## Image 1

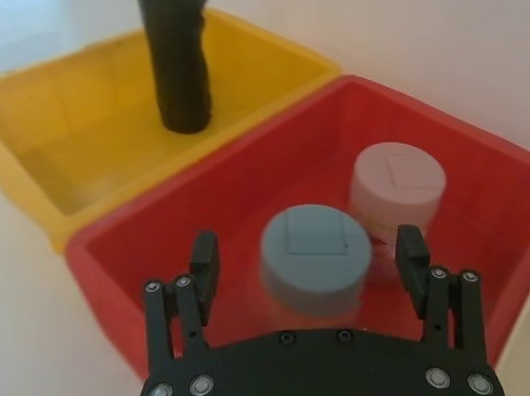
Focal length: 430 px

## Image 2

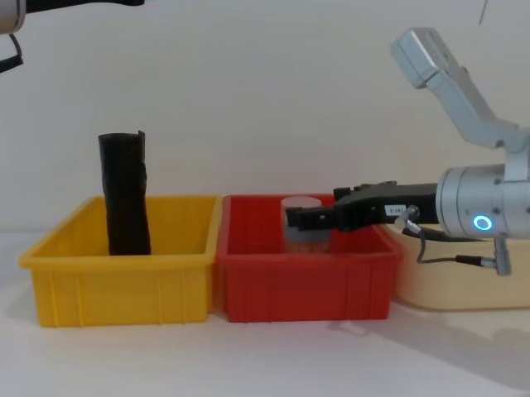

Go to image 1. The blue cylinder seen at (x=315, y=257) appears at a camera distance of 19 centimeters.
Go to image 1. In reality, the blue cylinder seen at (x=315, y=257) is 5 centimeters wide.
